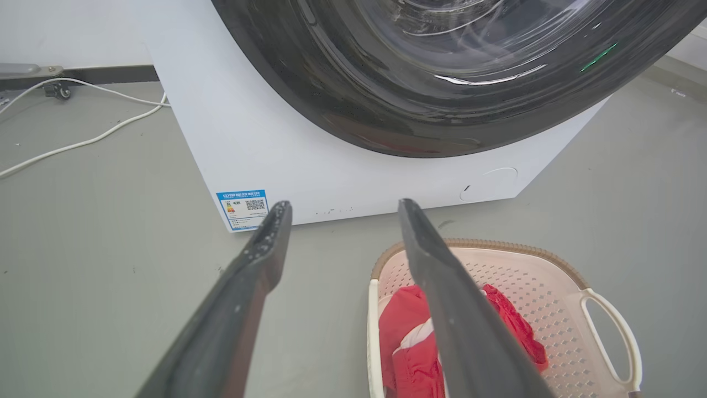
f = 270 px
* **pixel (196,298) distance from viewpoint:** 0.456 metres
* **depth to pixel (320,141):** 0.359 metres
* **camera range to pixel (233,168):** 0.371 metres
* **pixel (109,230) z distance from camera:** 0.521 metres
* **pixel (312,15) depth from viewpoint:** 0.219 metres
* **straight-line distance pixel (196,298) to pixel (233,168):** 0.254 metres
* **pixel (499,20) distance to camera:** 0.301 metres
